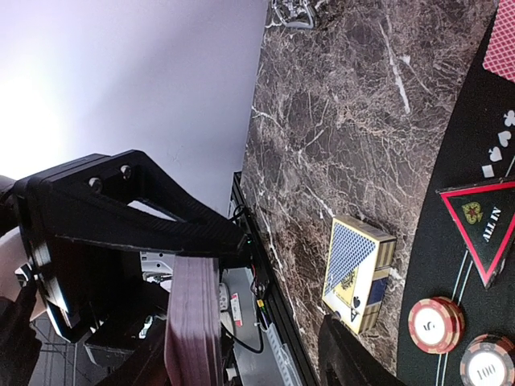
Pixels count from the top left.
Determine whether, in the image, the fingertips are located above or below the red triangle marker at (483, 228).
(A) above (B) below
B

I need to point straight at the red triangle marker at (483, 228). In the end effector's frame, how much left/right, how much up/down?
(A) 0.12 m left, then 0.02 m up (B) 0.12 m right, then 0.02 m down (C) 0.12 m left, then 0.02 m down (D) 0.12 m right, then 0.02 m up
D

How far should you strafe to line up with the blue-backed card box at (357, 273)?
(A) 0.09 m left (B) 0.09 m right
B

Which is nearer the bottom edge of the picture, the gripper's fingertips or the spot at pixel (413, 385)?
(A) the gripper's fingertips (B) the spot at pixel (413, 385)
B

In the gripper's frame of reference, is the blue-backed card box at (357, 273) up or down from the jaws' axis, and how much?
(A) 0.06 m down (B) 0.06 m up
A

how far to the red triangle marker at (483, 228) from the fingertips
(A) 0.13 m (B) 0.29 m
A

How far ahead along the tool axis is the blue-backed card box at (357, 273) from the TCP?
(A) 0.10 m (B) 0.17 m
A

